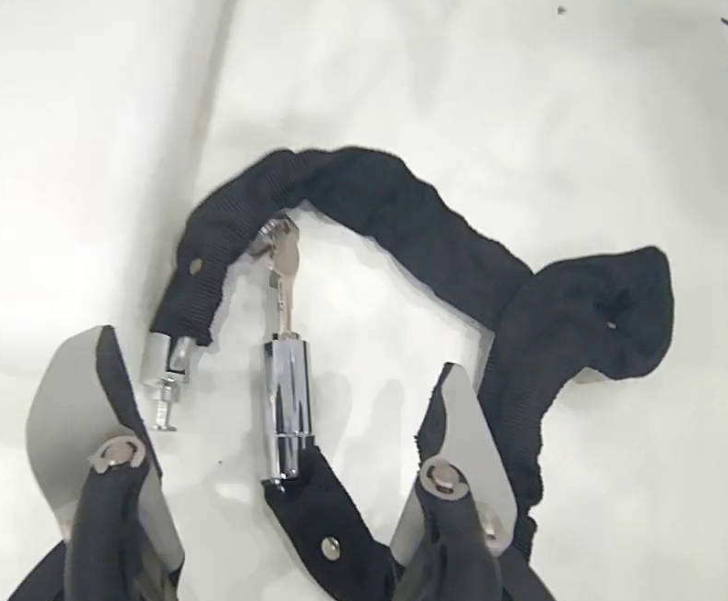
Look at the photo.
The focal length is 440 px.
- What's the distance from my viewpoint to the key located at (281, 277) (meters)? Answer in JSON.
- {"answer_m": 0.171}
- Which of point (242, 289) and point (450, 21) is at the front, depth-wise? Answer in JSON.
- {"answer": "point (242, 289)"}
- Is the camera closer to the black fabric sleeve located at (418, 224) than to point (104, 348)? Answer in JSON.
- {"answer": false}
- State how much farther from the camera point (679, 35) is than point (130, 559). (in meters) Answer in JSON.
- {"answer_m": 0.249}
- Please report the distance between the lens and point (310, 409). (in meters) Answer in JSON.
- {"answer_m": 0.150}
